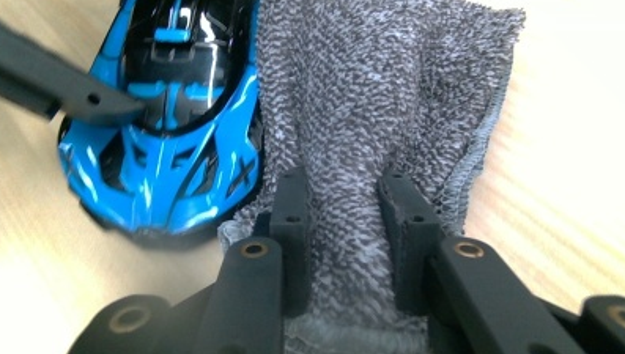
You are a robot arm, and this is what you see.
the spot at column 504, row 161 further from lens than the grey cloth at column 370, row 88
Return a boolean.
true
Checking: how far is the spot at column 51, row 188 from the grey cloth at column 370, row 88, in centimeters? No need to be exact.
12
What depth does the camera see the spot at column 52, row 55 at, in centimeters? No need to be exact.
8
